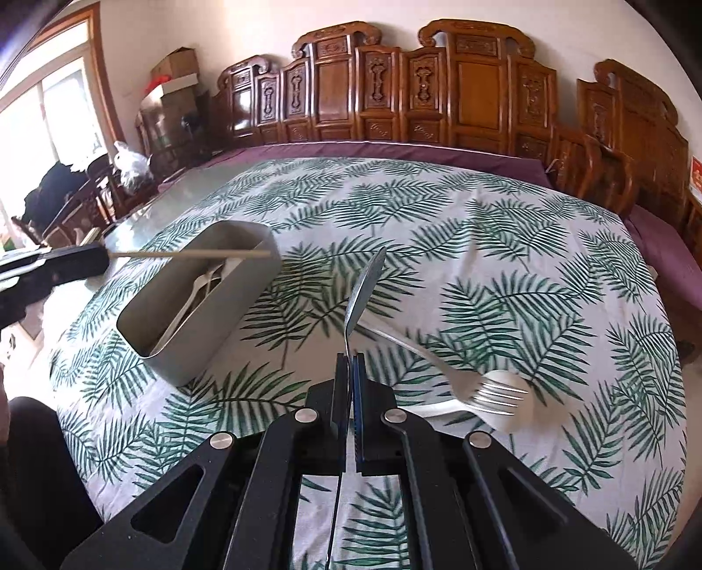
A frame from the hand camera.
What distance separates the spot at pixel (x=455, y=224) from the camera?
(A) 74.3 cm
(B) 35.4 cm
B
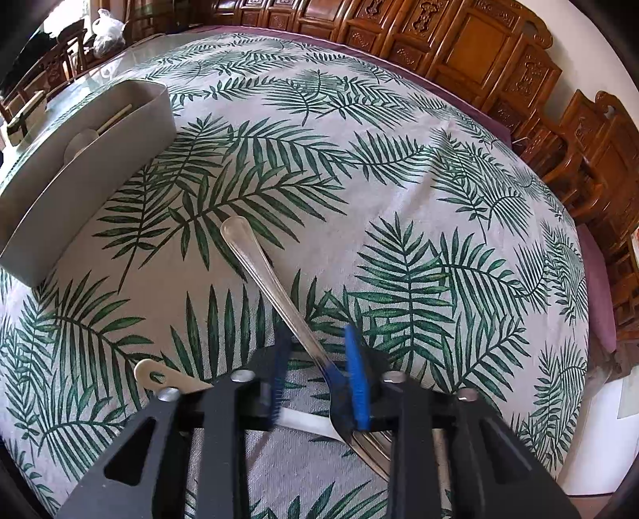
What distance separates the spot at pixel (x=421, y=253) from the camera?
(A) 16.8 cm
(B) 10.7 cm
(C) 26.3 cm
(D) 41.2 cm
A
